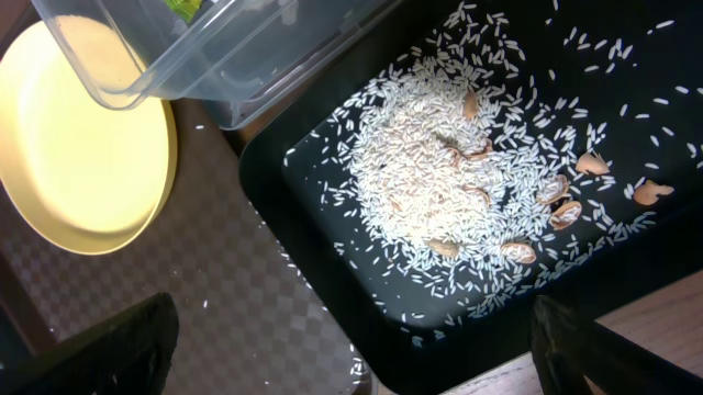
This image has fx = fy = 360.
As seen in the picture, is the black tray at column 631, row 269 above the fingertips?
Yes.

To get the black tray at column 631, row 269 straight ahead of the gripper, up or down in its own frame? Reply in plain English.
In gripper coordinates, pointing straight at the black tray at column 631, row 269 requires the gripper to move down.

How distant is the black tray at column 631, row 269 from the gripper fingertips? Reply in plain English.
The gap between the jaw tips and the black tray at column 631, row 269 is about 17.6cm.

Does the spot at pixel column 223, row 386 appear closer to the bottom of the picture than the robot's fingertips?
Yes.

